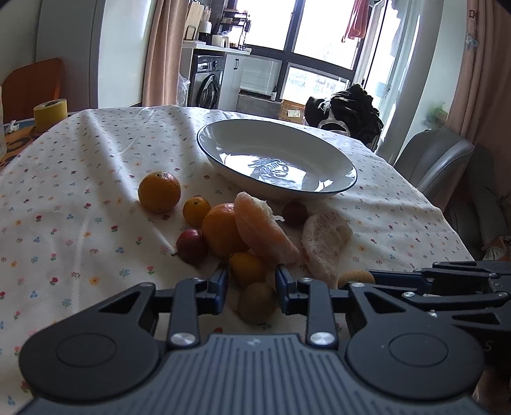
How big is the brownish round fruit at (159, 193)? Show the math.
Physical span ~ 3.7 cm
Edge pixels: (159, 171), (159, 213)
Apparent span = 213 - 171 = 42 px
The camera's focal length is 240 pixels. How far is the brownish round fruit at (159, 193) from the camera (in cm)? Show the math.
Distance = focal length * physical span / apparent span = 240 * 3.7 / 42 = 21.1 cm
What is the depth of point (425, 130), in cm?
103.7
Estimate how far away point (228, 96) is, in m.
2.297
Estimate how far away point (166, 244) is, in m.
0.174
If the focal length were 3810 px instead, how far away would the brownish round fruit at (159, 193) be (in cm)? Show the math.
Distance = focal length * physical span / apparent span = 3810 * 3.7 / 42 = 335.6 cm
